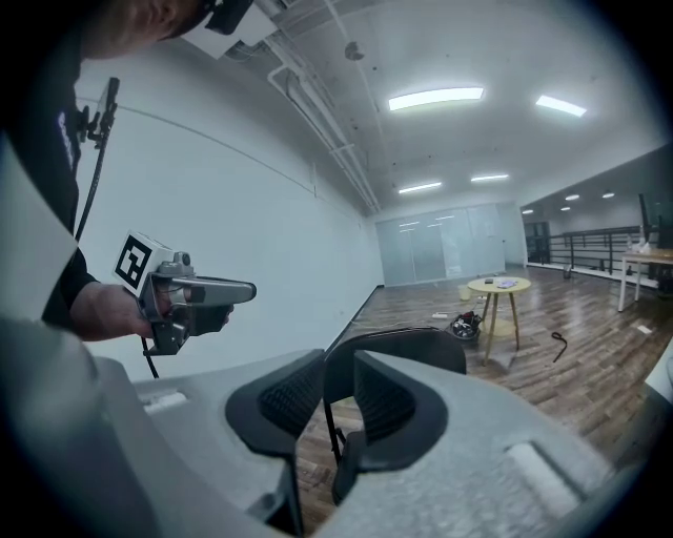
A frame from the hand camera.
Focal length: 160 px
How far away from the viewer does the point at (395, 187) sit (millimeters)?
3813 mm
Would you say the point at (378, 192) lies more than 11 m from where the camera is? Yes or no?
No
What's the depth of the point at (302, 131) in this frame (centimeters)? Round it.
182 cm
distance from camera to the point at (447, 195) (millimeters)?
4145 mm
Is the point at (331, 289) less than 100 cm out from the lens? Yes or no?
No
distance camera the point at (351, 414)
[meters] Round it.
0.91 m
